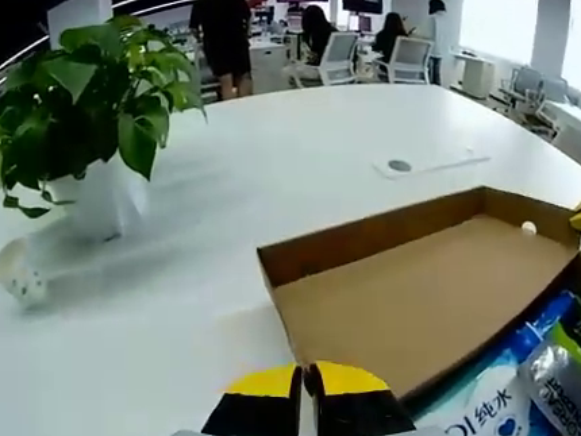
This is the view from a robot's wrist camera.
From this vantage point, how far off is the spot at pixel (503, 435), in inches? ~4.5 in.
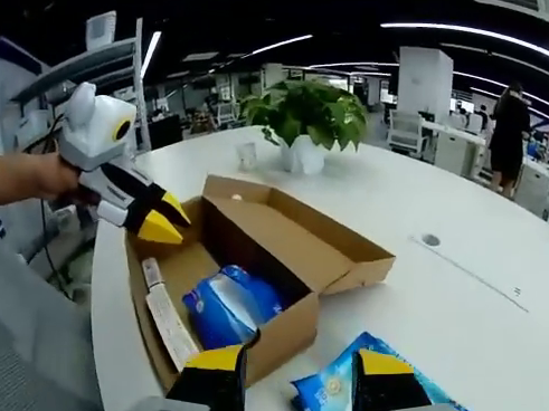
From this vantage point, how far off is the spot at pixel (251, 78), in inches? ~250.3 in.
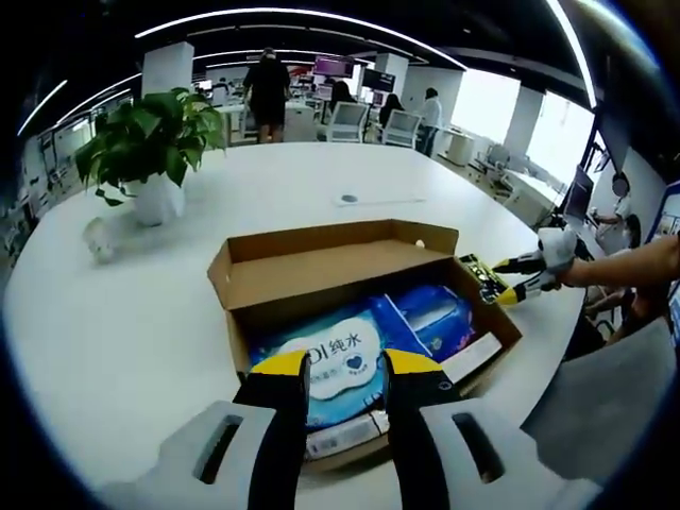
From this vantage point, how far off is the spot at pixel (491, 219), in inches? ~25.4 in.
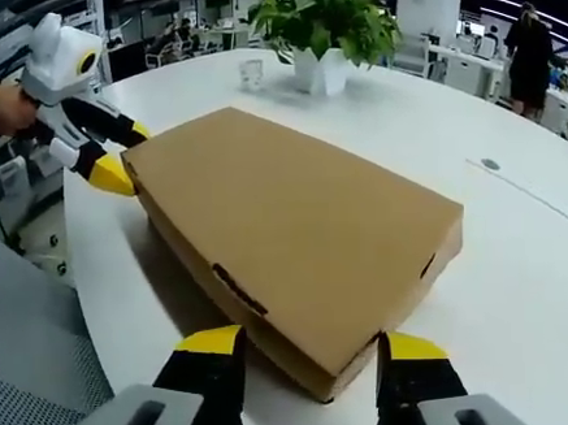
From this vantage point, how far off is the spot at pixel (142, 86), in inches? ~37.1 in.
